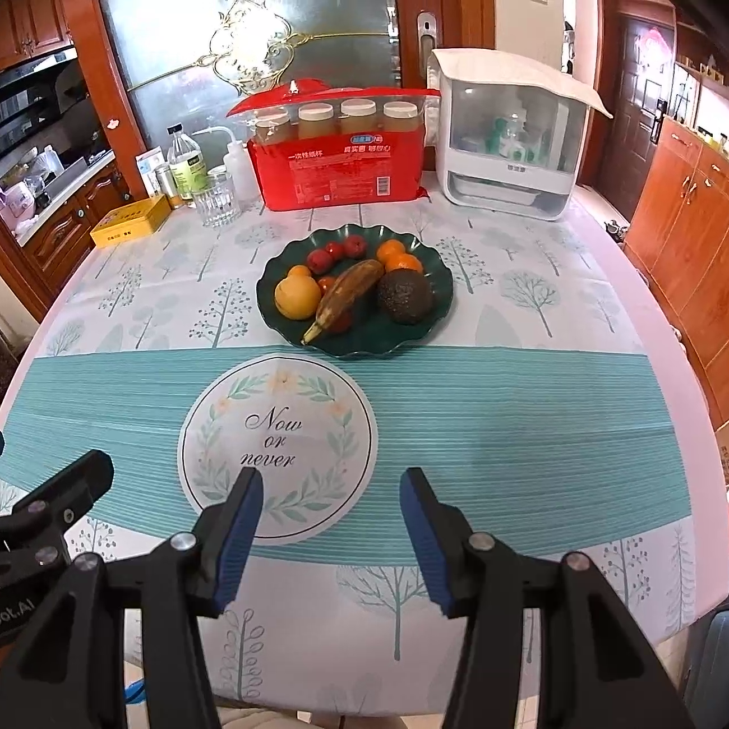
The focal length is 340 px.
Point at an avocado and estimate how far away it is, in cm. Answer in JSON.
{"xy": [406, 297], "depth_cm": 34.2}
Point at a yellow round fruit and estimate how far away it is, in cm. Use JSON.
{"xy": [296, 294], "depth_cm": 36.7}
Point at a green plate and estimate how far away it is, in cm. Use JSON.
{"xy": [374, 335], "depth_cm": 37.6}
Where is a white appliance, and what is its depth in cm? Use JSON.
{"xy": [512, 117], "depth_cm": 37.7}
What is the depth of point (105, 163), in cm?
127.8
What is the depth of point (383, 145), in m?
0.44
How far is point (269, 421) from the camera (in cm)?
33.7
